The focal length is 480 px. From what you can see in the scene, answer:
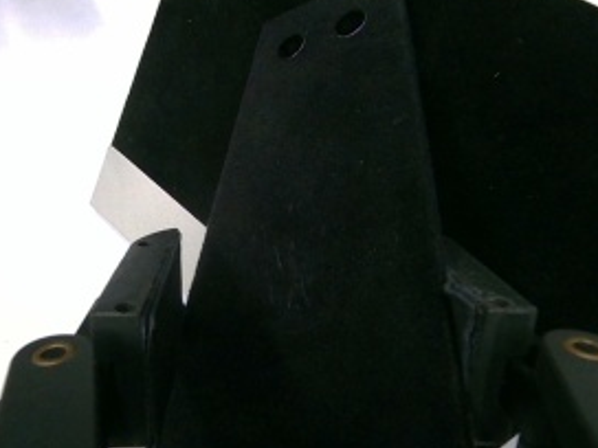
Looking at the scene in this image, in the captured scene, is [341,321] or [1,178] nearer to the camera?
[341,321]

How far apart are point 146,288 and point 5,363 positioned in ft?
0.458

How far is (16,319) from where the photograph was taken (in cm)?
17.9

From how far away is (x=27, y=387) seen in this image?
0.057m

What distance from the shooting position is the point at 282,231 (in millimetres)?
97

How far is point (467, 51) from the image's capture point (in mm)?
137

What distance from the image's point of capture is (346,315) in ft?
0.272

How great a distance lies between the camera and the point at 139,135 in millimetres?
185

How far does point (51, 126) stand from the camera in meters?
0.196

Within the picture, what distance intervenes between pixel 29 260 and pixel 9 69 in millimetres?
91

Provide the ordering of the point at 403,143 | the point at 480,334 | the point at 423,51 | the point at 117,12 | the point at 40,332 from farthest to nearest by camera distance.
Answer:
the point at 117,12, the point at 40,332, the point at 423,51, the point at 403,143, the point at 480,334

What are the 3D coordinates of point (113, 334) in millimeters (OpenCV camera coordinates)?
(-28, 17, 70)

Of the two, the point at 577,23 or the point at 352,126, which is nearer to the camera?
the point at 352,126

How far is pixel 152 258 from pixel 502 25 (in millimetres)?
110

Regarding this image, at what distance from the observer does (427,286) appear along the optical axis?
8.0cm

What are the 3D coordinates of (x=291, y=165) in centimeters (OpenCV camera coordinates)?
(-0.2, -1.3, 11.0)

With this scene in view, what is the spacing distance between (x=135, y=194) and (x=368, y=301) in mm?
130
